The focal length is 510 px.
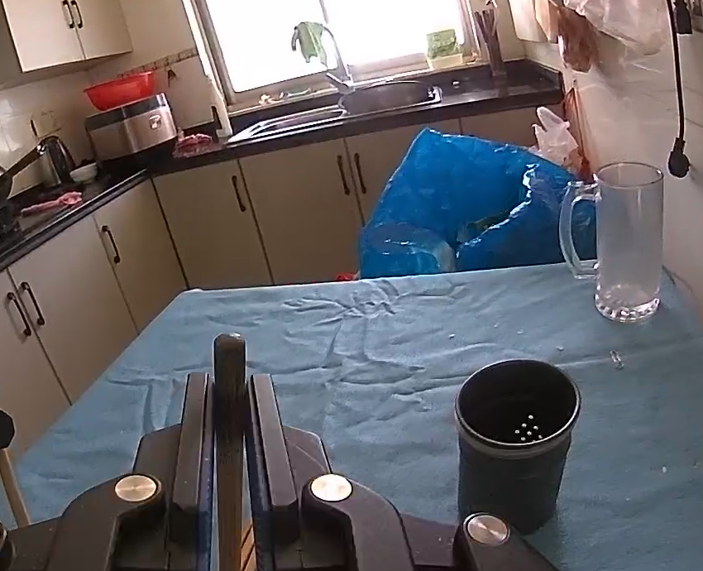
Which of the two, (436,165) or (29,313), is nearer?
(436,165)

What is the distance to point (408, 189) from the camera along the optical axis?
34.59 inches

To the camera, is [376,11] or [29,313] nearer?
[29,313]

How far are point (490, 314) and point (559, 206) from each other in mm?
277

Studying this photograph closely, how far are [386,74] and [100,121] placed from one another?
1169 mm

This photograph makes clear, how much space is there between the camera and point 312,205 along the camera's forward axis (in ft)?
5.47

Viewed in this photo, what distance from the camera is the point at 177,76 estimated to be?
2.04 meters

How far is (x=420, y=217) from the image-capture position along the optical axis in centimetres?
89.7

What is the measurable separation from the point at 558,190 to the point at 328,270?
109.1 centimetres

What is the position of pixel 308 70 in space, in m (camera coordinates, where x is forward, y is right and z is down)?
(2.087, -0.158, -0.935)

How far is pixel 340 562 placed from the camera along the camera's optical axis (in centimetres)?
6.7

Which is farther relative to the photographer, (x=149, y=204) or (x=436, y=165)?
(x=149, y=204)

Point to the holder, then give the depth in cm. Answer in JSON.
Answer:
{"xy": [516, 448], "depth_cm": 27.1}

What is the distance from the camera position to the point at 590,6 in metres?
0.60

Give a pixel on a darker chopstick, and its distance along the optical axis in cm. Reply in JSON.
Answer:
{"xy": [230, 370], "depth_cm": 10.9}

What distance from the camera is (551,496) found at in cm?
30.3

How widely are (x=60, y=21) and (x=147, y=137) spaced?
63.3 centimetres

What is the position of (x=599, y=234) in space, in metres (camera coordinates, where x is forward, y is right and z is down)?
(0.507, 0.275, -0.049)

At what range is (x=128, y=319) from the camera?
60.52 inches
